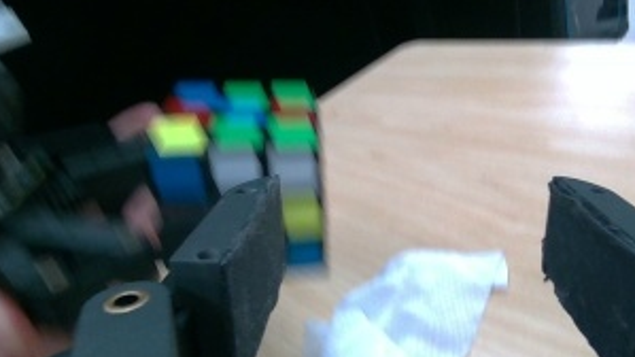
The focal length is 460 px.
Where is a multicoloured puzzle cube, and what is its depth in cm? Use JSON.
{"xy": [232, 134], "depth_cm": 15.5}
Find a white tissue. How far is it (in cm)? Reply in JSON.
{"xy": [389, 351], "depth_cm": 24.4}
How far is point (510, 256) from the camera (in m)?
0.274
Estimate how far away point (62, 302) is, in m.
0.144
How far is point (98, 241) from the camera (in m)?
0.145
